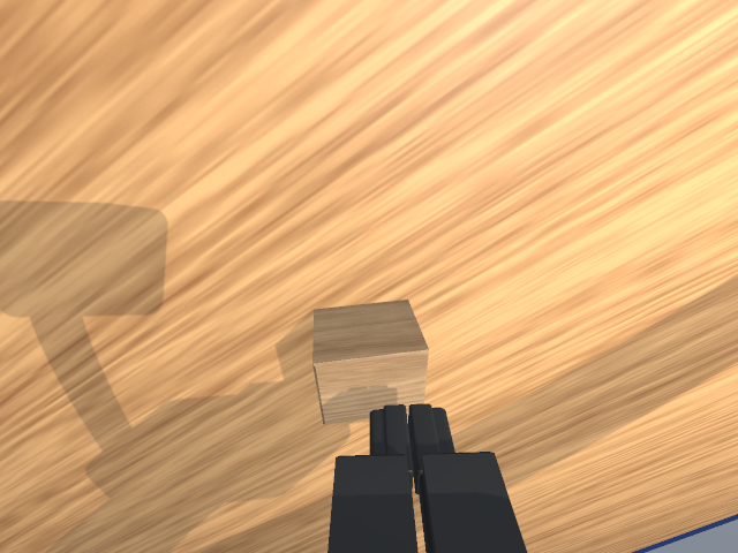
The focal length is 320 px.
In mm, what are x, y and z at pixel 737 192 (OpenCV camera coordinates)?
(201, -46, 172)

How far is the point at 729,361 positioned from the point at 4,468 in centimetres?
53.6

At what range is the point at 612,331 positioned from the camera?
218mm

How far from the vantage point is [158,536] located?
0.911ft

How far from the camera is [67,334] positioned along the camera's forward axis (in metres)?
0.162

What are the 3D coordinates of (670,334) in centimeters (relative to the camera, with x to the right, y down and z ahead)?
(21.8, 4.2, 22.8)

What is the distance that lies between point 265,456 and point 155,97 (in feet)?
0.776

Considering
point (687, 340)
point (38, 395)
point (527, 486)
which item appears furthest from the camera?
point (527, 486)

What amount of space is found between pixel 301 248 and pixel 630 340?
0.781 feet

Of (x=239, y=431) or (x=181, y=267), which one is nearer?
(x=181, y=267)

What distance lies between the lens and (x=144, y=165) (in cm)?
12.7

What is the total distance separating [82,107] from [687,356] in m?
0.395

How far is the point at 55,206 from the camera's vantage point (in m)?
0.130

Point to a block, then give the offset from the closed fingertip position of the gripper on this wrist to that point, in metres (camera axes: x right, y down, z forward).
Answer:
(368,360), offset (-0.016, -0.021, 0.011)

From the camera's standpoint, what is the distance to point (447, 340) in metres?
0.201

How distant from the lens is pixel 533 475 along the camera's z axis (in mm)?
314

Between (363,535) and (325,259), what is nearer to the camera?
(363,535)

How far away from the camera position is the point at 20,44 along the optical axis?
0.340 ft
